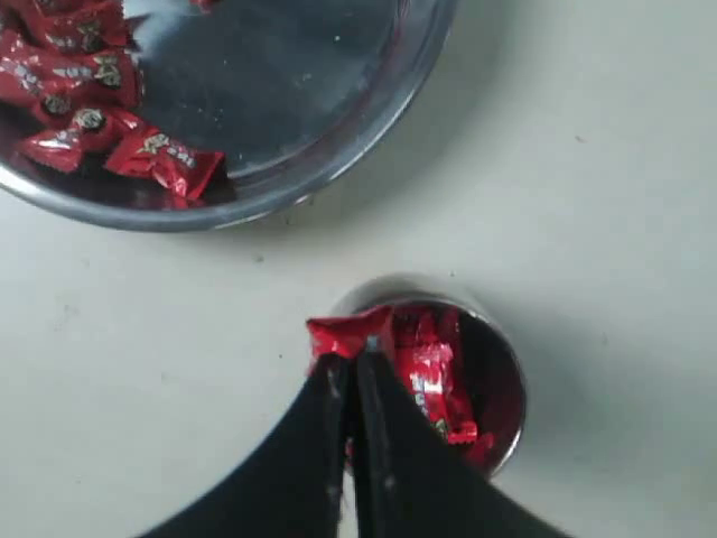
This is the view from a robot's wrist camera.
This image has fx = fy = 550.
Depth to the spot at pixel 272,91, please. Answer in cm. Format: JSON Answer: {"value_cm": 25.0}
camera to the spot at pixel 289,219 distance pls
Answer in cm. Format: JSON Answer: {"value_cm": 25.2}
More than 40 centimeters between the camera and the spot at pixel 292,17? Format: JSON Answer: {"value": false}
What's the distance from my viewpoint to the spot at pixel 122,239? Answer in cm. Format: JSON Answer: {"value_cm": 25.4}
